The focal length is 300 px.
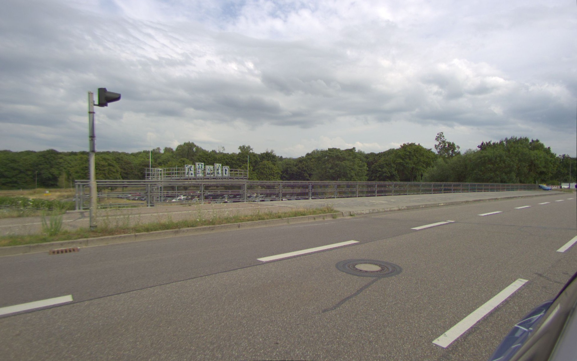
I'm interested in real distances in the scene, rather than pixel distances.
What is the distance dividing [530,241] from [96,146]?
11.2 meters

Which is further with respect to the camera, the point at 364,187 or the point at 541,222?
the point at 364,187

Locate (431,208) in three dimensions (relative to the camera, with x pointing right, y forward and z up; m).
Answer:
(7.67, 15.59, -1.60)

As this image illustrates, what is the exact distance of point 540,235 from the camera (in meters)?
8.16

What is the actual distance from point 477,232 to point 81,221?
449 inches

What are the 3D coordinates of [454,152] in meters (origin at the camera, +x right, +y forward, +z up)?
(41.86, 73.45, 5.86)

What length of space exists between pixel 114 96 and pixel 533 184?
205ft

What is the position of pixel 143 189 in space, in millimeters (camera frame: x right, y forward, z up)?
(-5589, 11830, -496)

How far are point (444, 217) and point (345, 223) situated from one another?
456 cm

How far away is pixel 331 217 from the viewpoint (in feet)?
39.5

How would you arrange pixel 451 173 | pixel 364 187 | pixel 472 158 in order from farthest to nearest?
pixel 451 173, pixel 472 158, pixel 364 187

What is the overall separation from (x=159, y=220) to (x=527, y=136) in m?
70.4

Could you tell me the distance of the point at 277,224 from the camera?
10117 mm

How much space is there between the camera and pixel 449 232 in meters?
8.61

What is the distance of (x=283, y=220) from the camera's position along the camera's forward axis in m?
10.5

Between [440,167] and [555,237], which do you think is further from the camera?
[440,167]

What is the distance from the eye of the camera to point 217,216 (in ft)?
30.7

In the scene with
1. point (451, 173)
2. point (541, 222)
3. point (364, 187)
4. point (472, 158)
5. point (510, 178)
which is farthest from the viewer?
point (451, 173)

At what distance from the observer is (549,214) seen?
1295 centimetres

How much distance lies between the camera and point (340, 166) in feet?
262

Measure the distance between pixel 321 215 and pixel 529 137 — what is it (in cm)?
6624

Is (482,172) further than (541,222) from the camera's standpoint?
Yes

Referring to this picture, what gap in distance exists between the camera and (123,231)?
7.54 metres
